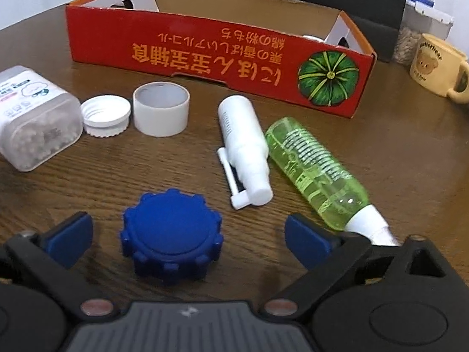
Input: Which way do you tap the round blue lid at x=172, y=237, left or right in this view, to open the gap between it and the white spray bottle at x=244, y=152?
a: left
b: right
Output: a
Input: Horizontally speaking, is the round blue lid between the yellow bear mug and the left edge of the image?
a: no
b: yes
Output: b
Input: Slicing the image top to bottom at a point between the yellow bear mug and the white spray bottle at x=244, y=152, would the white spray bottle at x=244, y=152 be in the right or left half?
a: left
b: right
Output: a
